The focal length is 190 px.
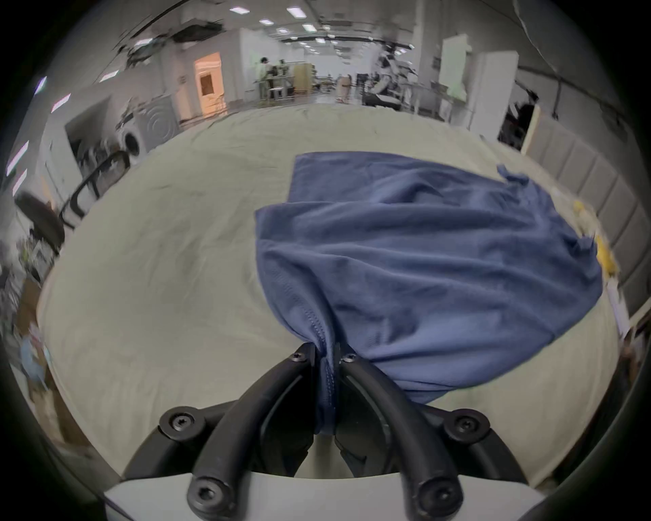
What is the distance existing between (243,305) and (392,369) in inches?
4.32

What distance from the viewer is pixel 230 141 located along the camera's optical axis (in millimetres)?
358

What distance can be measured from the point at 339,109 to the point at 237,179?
60.9cm

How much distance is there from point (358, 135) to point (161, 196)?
1.281 feet

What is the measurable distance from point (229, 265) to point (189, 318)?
5.6 cm

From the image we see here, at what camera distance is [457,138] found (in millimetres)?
457

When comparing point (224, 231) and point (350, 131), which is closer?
point (224, 231)

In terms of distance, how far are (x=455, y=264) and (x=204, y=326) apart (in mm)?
202

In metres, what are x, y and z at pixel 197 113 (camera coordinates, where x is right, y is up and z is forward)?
(-4.271, 4.934, 4.216)

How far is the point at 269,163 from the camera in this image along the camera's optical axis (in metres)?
0.257

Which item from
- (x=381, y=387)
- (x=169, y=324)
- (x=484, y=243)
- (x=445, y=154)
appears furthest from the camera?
(x=445, y=154)

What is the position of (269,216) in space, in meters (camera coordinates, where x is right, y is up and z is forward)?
(-0.052, 0.042, 0.170)

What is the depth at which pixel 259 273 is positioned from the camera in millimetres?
140

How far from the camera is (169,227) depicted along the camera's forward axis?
18.5 cm

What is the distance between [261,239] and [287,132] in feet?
1.094

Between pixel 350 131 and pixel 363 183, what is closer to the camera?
pixel 363 183

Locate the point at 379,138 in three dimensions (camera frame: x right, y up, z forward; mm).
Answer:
(113, 259, 344)

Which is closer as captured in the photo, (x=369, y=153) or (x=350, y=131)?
(x=369, y=153)

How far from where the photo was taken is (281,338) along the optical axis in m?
0.118

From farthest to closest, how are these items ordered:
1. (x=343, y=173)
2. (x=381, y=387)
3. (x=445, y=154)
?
(x=445, y=154) → (x=343, y=173) → (x=381, y=387)

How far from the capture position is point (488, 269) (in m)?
0.131

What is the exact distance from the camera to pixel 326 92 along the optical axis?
4.725 meters

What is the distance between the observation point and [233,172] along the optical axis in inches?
9.79
